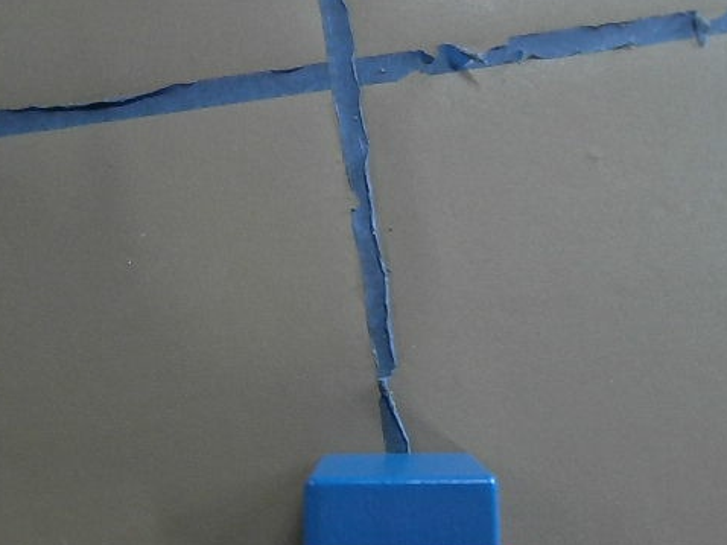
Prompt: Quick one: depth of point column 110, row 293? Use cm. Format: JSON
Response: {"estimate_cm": 23.9}

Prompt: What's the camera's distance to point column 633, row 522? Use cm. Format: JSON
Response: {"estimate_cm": 22.9}

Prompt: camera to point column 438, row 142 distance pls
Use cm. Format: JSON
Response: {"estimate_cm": 24.6}

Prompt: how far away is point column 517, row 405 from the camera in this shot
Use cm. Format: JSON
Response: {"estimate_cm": 23.4}

